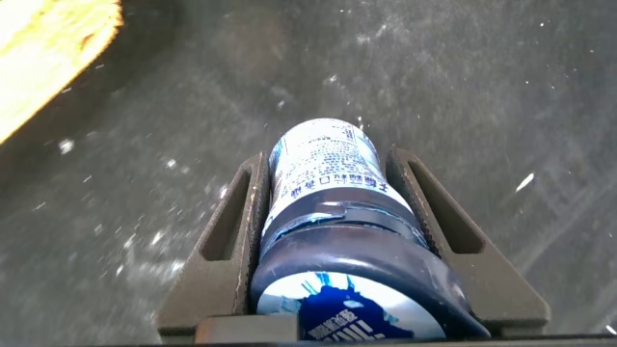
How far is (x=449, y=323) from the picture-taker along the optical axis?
0.07 m

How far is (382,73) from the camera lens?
0.679 feet

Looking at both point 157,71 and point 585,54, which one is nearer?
point 157,71

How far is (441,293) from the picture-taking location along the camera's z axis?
6.5 cm

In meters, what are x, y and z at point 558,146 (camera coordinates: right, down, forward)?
(0.207, -0.021, 0.250)

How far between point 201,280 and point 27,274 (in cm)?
17.8

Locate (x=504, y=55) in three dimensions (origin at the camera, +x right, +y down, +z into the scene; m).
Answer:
(0.147, -0.085, 0.224)

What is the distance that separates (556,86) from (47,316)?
39.0 centimetres

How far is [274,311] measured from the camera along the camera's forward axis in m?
0.07

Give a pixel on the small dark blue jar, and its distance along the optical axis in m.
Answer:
(333, 246), 0.067 m

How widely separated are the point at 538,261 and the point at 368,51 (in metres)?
0.23

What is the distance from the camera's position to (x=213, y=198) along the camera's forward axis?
19.9cm

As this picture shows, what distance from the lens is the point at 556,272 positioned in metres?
0.28

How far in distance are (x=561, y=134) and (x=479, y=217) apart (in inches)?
3.73

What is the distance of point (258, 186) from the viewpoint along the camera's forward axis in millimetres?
107

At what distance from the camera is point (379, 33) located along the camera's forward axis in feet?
0.66

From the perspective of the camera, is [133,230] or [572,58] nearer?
[133,230]

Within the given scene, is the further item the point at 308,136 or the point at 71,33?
the point at 71,33
